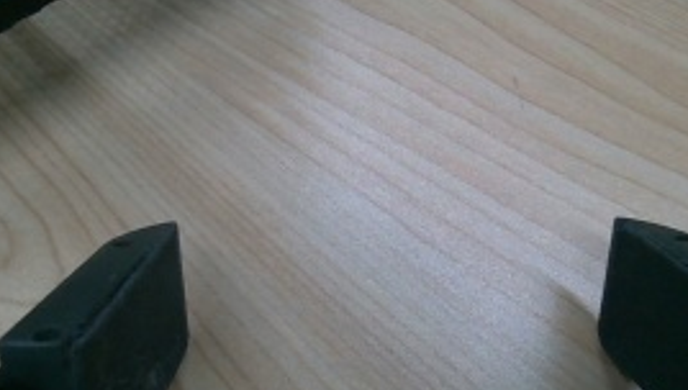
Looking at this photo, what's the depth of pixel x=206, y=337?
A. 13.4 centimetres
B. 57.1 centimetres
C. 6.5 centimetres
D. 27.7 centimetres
A.

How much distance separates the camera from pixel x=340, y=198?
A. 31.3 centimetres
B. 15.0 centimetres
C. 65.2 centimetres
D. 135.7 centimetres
B.

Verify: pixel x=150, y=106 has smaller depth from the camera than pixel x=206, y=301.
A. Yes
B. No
B.

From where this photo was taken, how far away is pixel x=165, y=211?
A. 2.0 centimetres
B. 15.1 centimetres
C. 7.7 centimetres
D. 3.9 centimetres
B.

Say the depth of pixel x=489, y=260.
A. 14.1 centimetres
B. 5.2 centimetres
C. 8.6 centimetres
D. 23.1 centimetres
A.

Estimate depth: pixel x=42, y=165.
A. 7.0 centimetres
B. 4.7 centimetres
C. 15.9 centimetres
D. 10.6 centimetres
C.

